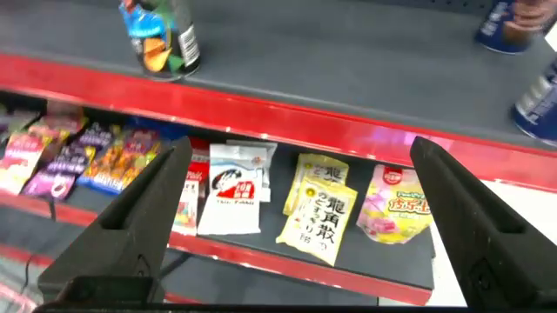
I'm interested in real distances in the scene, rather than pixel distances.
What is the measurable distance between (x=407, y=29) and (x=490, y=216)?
404 mm

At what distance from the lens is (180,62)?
0.923ft

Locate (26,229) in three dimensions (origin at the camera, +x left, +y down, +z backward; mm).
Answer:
(922, 258, -1051)

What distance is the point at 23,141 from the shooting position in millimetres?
747

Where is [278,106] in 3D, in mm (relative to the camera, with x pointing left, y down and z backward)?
(0, -51, -285)

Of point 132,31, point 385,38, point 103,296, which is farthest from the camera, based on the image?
point 385,38

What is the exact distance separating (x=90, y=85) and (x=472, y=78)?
0.433m

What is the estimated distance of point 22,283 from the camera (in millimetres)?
1010

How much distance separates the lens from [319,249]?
1.969 ft

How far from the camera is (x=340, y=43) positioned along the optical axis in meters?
0.377

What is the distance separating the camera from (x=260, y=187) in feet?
2.174

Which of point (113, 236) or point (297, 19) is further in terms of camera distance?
point (297, 19)

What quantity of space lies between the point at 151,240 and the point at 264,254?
55.7cm

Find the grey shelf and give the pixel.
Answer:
[349, 60]

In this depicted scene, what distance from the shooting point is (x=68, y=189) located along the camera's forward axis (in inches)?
27.07

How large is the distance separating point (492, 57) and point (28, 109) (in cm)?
116.7

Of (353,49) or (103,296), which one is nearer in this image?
(103,296)

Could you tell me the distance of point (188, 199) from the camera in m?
0.650
